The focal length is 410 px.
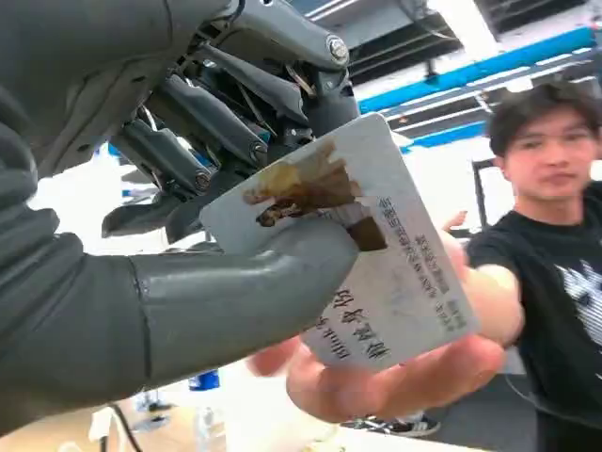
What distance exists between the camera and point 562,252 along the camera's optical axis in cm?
63.6

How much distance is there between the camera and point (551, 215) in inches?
25.63

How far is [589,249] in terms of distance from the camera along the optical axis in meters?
0.631

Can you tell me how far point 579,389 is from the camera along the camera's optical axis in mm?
604

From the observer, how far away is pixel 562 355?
0.615 meters

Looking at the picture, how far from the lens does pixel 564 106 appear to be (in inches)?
23.58

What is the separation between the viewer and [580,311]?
604mm

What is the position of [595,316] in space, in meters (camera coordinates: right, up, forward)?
(0.452, -0.139, 0.597)

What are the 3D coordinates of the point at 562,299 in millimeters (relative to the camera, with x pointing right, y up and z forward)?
(410, -116, 616)

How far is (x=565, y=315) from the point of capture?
61.3 cm

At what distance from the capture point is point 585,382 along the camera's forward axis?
0.598 meters
